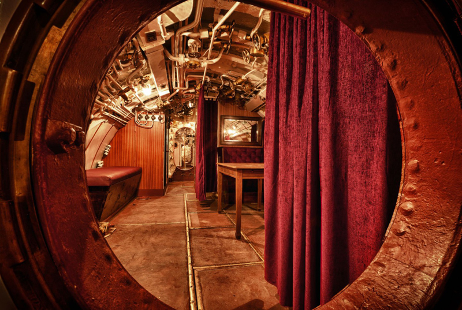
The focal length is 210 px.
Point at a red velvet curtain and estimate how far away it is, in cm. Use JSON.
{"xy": [324, 157], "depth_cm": 116.6}
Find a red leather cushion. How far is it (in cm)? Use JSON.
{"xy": [110, 175], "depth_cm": 274.3}
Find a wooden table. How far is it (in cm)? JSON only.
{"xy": [239, 176], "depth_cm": 244.5}
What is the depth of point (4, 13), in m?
0.710
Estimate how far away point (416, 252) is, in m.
0.909
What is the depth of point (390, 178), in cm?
103.8
